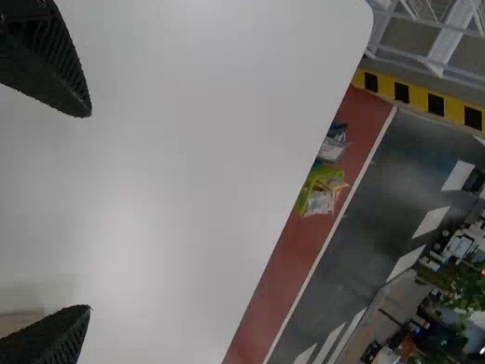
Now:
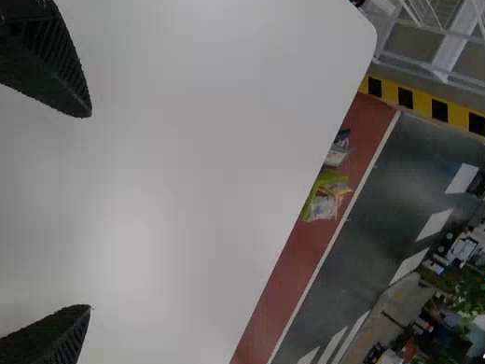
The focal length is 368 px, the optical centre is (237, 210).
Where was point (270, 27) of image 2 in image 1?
[267, 1]
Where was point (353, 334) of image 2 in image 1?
[351, 331]
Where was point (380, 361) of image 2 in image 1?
[377, 358]
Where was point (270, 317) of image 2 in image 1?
[268, 313]
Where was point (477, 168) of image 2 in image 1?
[472, 165]
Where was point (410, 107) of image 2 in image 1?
[407, 102]
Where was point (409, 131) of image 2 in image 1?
[405, 126]
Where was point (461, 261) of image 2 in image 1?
[457, 258]
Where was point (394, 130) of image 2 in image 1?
[390, 125]
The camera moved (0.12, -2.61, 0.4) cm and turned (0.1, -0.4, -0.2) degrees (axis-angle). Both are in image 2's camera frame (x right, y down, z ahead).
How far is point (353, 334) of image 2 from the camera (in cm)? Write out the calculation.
Same point in image 1: (351, 331)
Lens distortion: small
Without the rotation = (351, 331) rotated by (-0.1, 0.4, 0.2) degrees = (353, 332)
Shift in y = 332 - 334 = -2 px, too small to triangulate
Estimated depth ≈ 649.2 cm
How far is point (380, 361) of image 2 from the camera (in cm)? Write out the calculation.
Same point in image 1: (377, 358)
Lens distortion: small
Without the rotation = (377, 358) rotated by (-0.1, 0.4, 0.2) degrees = (380, 360)
Shift in y = 360 - 361 = -1 px, too small to triangulate
Estimated depth ≈ 844.8 cm
